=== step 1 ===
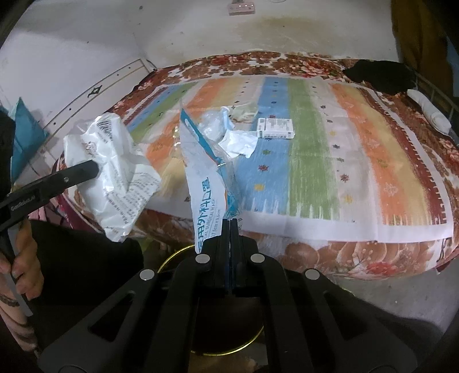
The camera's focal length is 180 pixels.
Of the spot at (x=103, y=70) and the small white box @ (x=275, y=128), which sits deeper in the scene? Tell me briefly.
Probably the spot at (x=103, y=70).

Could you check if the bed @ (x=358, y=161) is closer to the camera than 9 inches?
No

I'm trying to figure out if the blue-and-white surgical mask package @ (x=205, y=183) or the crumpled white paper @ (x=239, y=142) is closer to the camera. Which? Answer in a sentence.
Pretty sure it's the blue-and-white surgical mask package.

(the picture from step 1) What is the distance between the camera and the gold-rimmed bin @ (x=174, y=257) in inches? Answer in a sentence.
I'd say 13.6 inches.

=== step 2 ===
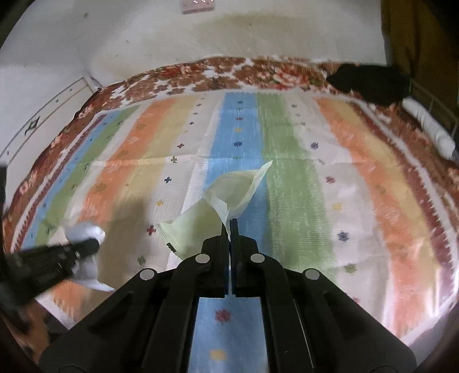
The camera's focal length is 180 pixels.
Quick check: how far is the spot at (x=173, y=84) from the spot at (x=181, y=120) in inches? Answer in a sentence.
They're about 16.5 inches apart.

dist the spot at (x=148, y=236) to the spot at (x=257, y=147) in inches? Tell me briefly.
Estimated: 11.6 inches.

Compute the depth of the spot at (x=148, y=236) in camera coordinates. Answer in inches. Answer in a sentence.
It's roughly 10.7 inches from the lens.

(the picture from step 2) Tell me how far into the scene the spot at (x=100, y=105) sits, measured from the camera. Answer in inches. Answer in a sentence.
It's 31.2 inches away.

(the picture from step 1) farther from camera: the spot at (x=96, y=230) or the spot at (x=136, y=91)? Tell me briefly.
The spot at (x=136, y=91), by depth.

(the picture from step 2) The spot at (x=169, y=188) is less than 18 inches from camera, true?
Yes

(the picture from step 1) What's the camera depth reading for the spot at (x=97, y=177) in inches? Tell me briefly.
Approximately 5.7 inches.

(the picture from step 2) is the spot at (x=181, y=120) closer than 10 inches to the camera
No

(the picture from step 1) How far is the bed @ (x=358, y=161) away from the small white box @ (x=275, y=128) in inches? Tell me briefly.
Approximately 9.4 inches.

